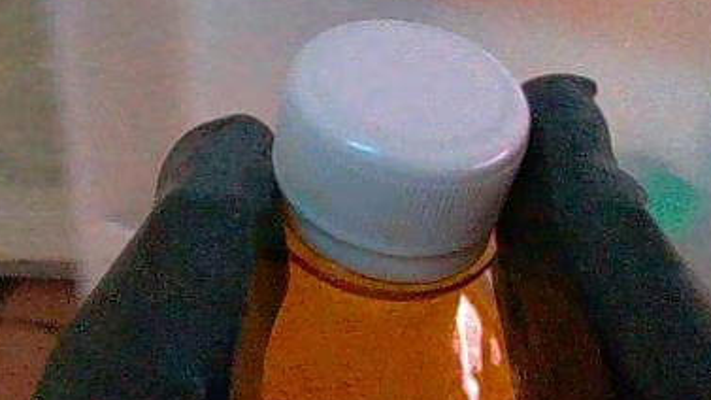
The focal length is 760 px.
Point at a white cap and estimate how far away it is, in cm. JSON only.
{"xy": [400, 131], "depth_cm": 7.8}
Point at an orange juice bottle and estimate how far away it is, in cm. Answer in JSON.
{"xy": [380, 389], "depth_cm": 9.6}
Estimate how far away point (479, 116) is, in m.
0.082
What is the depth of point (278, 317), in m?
0.090
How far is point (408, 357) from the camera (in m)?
0.093
